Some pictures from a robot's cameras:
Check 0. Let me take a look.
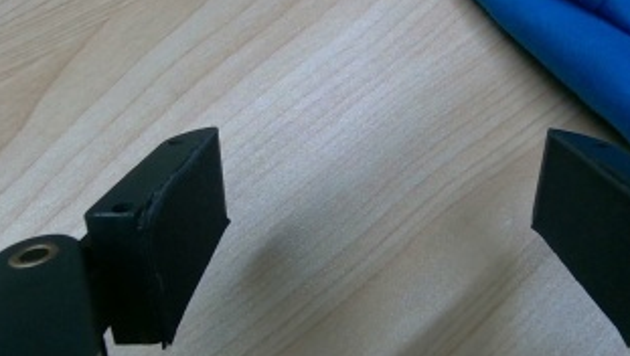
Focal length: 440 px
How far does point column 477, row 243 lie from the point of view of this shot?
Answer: 4.4 in.
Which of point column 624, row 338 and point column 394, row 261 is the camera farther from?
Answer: That would be point column 394, row 261.
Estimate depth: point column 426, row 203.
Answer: Estimated at 4.6 in.
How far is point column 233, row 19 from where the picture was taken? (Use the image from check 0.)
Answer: Its depth is about 5.8 in.
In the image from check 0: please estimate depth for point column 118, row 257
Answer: Point column 118, row 257 sits about 2.8 in away.
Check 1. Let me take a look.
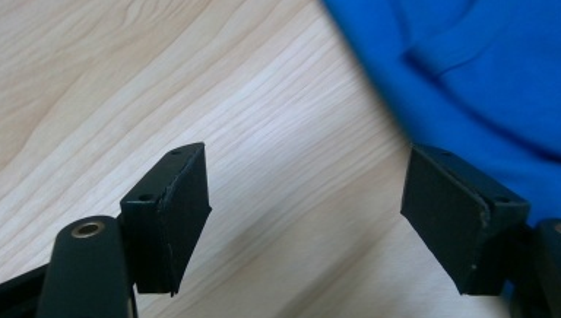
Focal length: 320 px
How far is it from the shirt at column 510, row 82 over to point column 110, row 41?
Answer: I get 7.5 in.
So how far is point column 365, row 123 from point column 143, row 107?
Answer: Around 4.0 in, point to point.
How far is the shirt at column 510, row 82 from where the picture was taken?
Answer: It's roughly 5.4 in from the lens.
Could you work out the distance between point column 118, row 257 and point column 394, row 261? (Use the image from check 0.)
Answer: About 2.6 in apart.
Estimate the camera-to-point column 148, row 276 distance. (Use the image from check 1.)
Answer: About 2.9 in from the camera.
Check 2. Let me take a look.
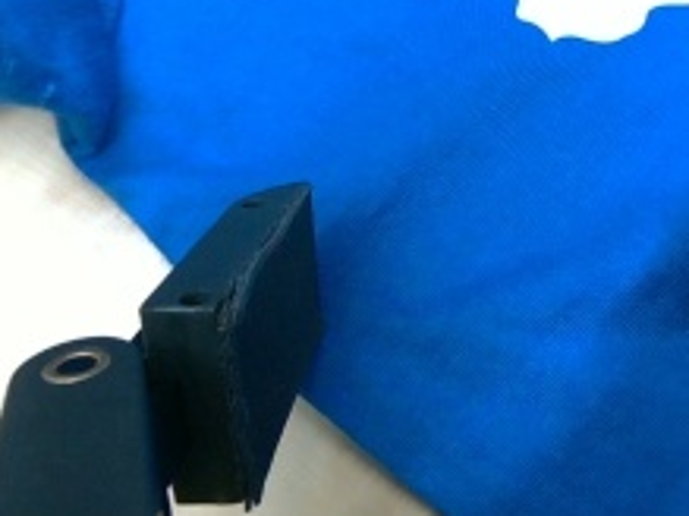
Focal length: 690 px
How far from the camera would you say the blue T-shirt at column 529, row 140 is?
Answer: 4.2 in or so.
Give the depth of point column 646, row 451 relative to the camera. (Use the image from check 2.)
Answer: About 3.8 in.
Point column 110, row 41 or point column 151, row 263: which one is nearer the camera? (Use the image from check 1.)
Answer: That would be point column 151, row 263.
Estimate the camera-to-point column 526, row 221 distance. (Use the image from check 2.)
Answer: I'd estimate 3.9 in.
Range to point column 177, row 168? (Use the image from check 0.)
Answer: It's 3.2 in away.
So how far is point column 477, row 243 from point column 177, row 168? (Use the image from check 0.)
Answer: About 3.0 in apart.
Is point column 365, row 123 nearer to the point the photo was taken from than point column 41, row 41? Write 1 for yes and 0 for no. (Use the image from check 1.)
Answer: 1
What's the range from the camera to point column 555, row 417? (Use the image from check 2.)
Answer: It's roughly 3.9 in from the lens.
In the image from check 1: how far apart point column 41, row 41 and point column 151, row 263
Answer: That's roughly 6.2 in.
